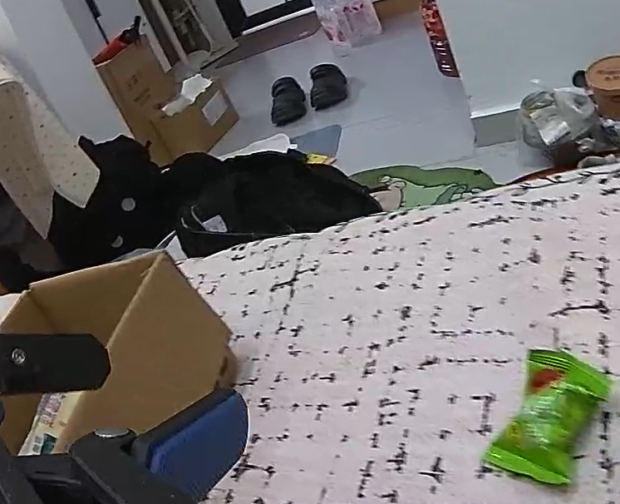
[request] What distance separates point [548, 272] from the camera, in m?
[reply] 0.326
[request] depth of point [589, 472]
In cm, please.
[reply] 23.3
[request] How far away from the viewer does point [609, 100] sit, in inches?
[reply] 42.1
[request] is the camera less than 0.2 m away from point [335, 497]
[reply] no
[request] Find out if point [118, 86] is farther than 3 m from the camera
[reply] no
